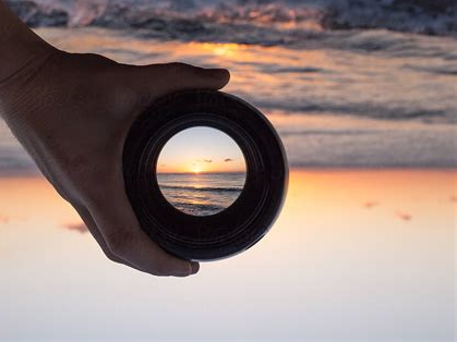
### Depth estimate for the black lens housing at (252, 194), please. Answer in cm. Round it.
approx. 58 cm

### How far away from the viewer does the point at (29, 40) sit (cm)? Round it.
approx. 58 cm

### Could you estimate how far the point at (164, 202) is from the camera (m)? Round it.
approx. 0.57 m

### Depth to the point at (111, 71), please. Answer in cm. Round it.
approx. 57 cm

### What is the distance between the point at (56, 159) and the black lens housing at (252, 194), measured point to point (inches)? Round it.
approx. 4 in

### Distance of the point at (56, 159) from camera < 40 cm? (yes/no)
no

